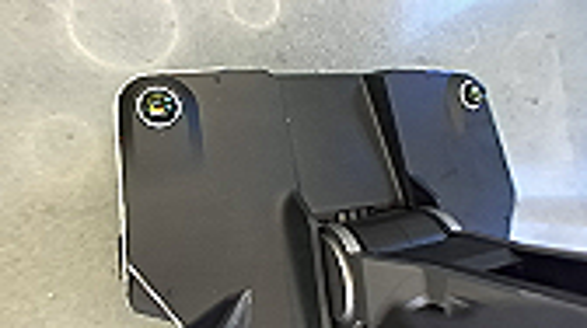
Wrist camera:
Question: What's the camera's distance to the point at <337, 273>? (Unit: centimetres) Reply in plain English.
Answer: From the viewpoint of this photo, the point at <337, 273> is 37.2 centimetres away.

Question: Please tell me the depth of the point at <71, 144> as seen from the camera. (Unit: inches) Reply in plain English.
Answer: The distance between the lens and the point at <71, 144> is 25.3 inches.

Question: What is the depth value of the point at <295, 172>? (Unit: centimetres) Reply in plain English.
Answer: In this image, the depth of the point at <295, 172> is roughly 45.3 centimetres.

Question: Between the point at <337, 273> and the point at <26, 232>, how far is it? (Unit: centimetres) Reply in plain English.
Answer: distance from the point at <26, 232> to the point at <337, 273> is roughly 61.2 centimetres

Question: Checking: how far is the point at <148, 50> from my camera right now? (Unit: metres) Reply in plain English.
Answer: The estimated depth of the point at <148, 50> from the camera is 0.711 metres.

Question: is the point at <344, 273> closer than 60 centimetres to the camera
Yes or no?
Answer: Yes

